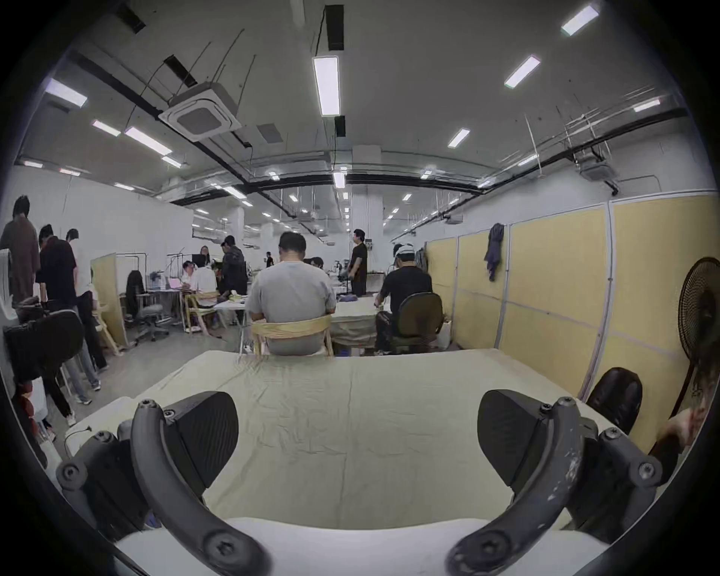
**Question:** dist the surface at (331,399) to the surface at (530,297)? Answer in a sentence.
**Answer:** The estimated distance from the surface at (530,297) to the surface at (331,399) is 1.54 metres.

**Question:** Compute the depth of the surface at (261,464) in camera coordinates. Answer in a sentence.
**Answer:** The camera sees the surface at (261,464) at a depth of 0.44 metres.

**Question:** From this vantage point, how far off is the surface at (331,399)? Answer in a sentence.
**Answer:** The camera sees the surface at (331,399) at a depth of 0.82 metres.

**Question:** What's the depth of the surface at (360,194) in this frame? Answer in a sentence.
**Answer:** The distance from the camera to the surface at (360,194) is 6.80 metres.

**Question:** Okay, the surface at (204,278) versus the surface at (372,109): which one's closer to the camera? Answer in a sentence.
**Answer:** Of the surface at (372,109) and the surface at (204,278), the one nearer the lens is the surface at (204,278).

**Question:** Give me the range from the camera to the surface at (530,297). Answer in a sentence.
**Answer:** Seen from the camera, the surface at (530,297) lies at a depth of 1.28 metres.

